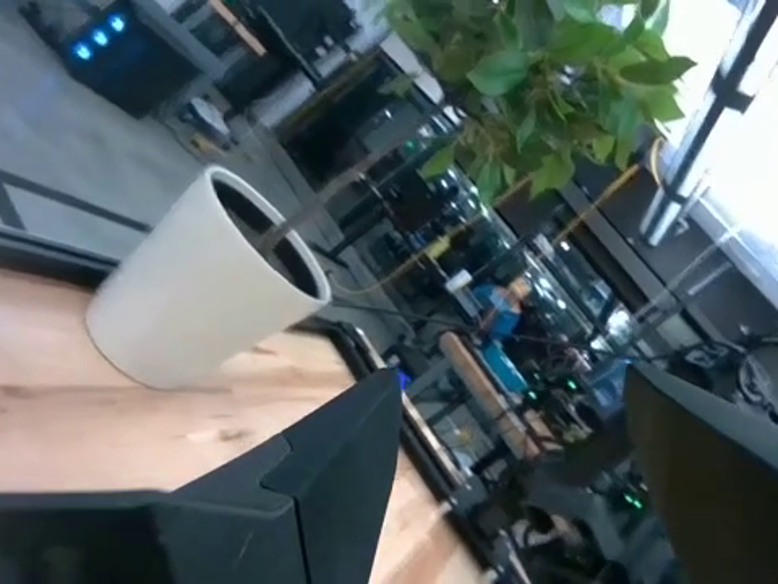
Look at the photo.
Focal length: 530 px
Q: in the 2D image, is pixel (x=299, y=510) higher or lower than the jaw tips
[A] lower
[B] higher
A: A
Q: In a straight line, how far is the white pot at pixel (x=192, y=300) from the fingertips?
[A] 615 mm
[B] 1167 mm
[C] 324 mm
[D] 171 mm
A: C
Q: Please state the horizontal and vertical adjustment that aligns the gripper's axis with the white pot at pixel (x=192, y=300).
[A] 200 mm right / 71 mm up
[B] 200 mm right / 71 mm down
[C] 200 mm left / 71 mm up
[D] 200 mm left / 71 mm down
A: D
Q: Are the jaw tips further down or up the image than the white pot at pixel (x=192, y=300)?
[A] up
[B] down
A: B
